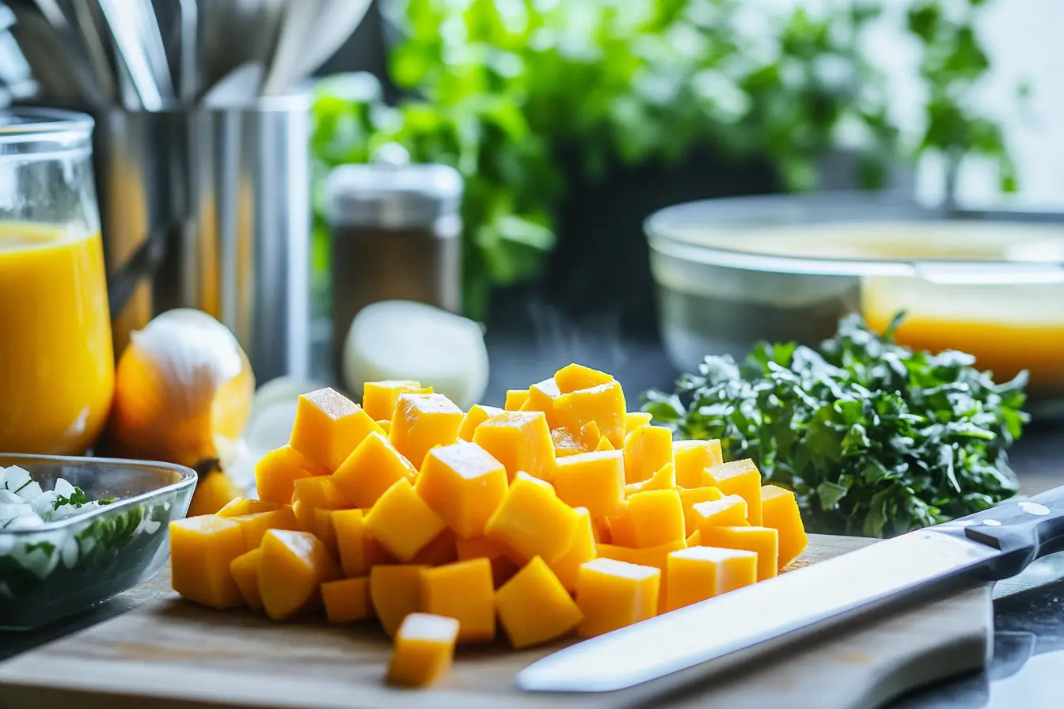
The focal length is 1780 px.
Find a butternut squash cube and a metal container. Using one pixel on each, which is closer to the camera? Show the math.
Butternut squash cube: at (206, 559), depth ≈ 57.1 cm
Metal container: at (214, 220), depth ≈ 80.1 cm
Compare the depths: 57.1 < 80.1
Closer: butternut squash cube
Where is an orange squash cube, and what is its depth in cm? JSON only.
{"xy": [328, 426], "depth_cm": 58.8}
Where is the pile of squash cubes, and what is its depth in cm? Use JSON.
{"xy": [485, 517], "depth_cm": 55.6}
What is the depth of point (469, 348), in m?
0.864
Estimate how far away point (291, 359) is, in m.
0.841
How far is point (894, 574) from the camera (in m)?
0.568
